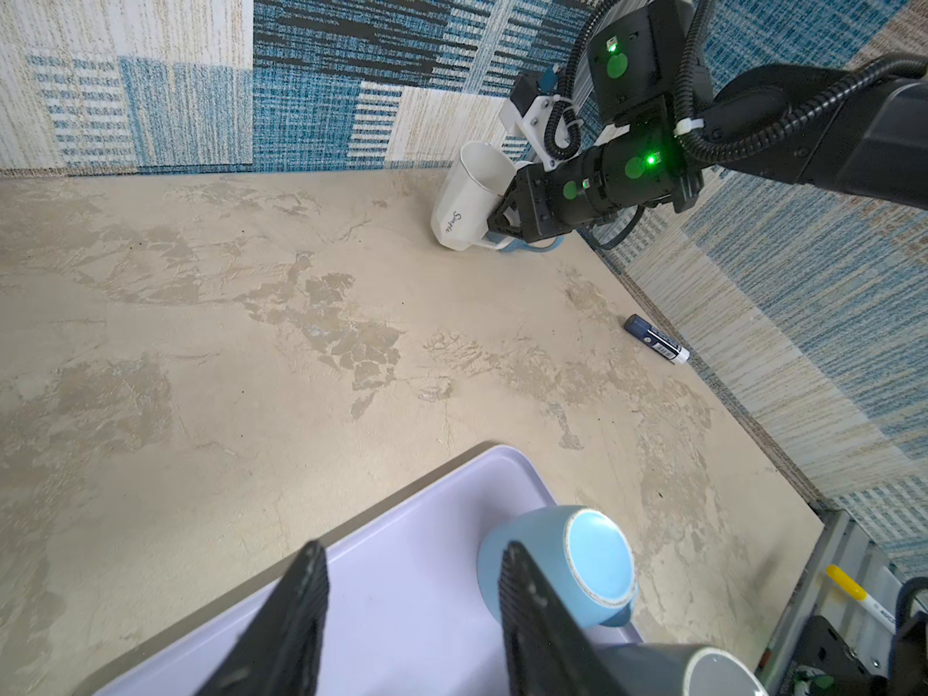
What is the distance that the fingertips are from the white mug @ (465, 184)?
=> The gap is 44.1 centimeters.
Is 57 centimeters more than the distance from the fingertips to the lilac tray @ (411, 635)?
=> yes
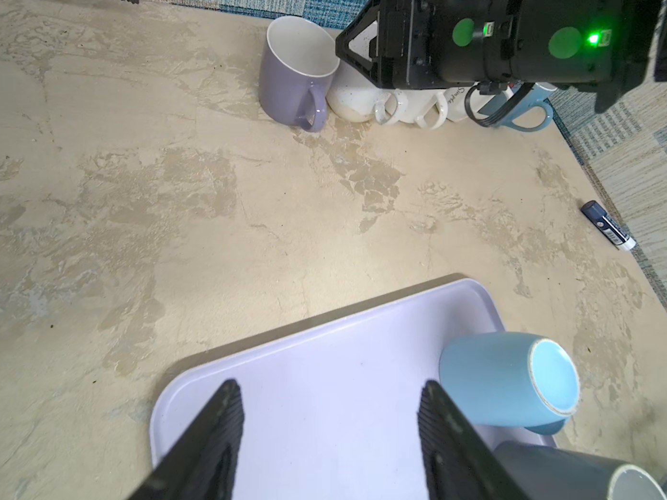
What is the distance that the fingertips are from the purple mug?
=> The gap is 40.2 centimeters.
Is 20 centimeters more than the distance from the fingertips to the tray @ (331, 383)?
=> no
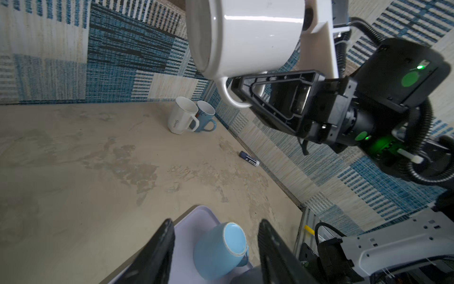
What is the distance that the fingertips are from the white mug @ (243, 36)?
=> The gap is 12.8 centimeters.
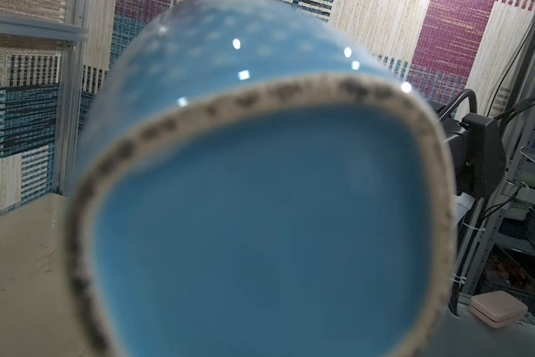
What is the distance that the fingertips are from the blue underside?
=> The gap is 3.2 centimeters.
